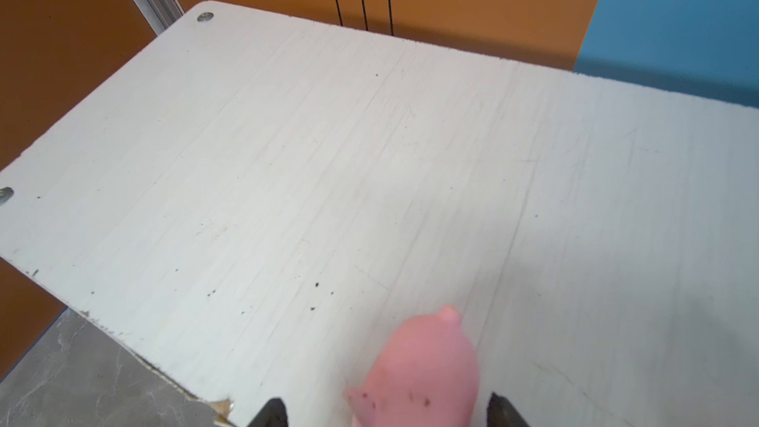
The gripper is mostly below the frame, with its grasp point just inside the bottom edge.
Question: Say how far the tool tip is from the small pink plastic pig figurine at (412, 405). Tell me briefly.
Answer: About 0.012 m.

